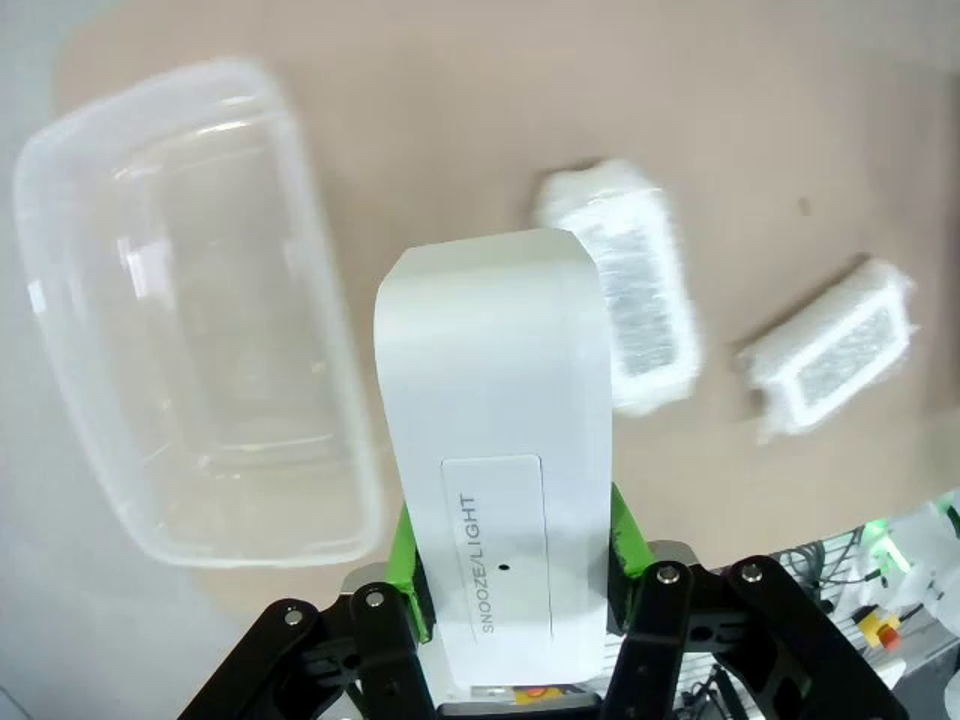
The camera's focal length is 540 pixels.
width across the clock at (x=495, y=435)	44mm
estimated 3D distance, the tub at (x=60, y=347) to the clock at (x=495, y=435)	339mm
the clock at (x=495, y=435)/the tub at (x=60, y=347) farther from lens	the tub
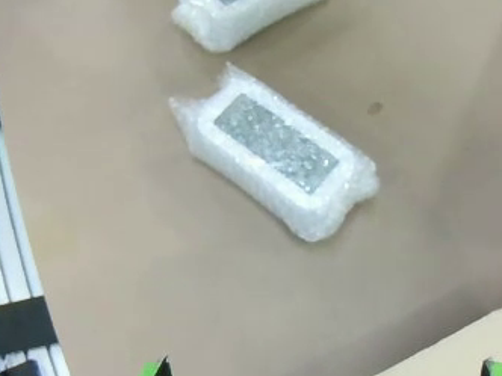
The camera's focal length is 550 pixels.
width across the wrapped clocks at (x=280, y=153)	82mm
